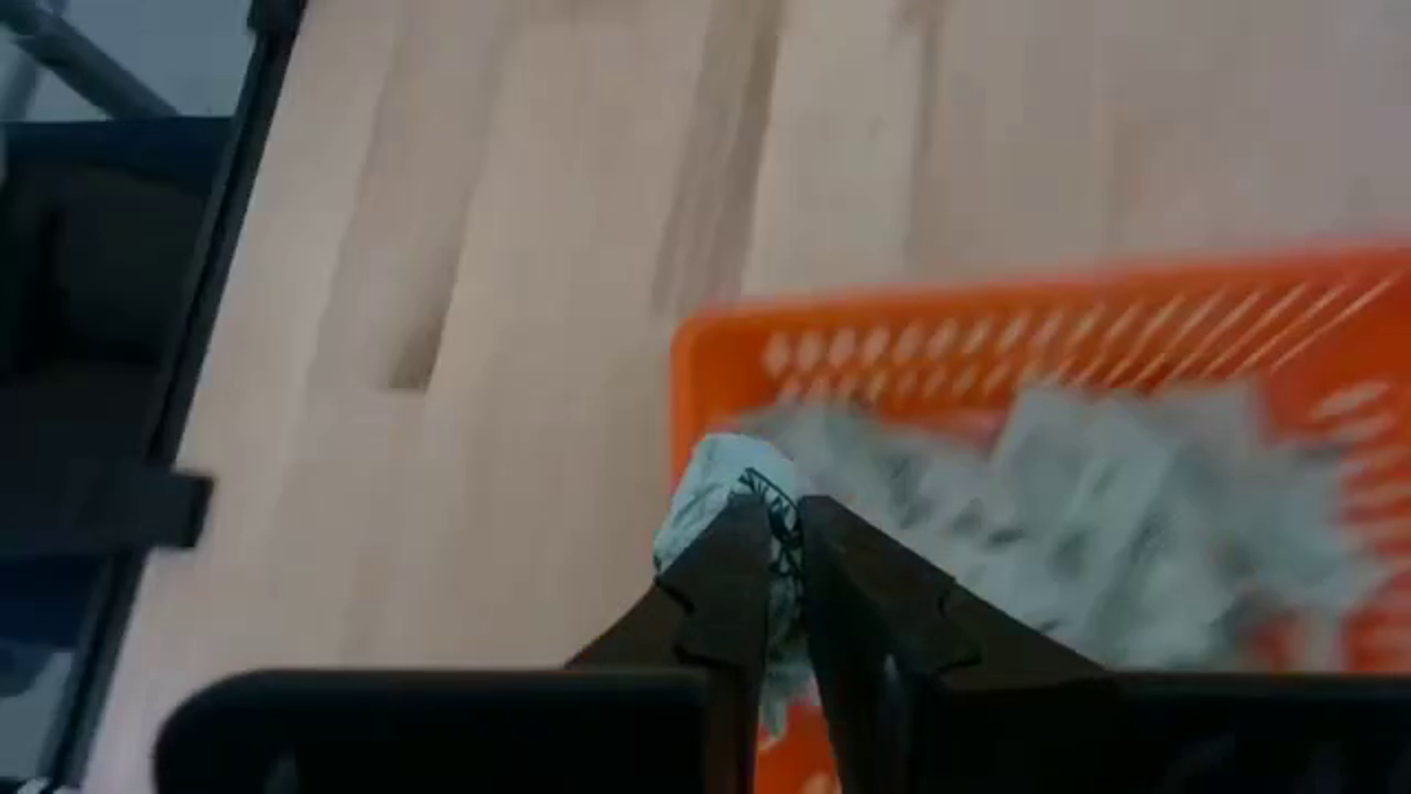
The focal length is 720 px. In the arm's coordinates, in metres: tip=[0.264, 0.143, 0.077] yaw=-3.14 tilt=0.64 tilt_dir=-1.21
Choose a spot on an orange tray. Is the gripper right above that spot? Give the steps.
Orange tray: pixel (1290, 320)
Spot straight below the gripper: (827, 543)
Gap right in the image: about 0.095 m
Gap up in the image: about 0.041 m
Image right, in the arm's axes = (cos(yaw), sin(yaw)) = (cos(-3.14), sin(-3.14)) = (-1.000, -0.002)
Image up, in the arm's axes = (-sin(yaw), cos(yaw)) = (0.002, -1.000)
Move = gap right * image right + gap up * image up = 0.095 * (-1.000, -0.002) + 0.041 * (0.002, -1.000) = (-0.095, -0.041) m
Goal = tip + move = (0.264, 0.143) + (-0.095, -0.041) = (0.169, 0.102) m
Distance to move = sqrt((-0.095)^2 + (-0.041)^2) = 0.103 m
Lined up (within 0.02 m)? 0.103 >= 0.02, so no
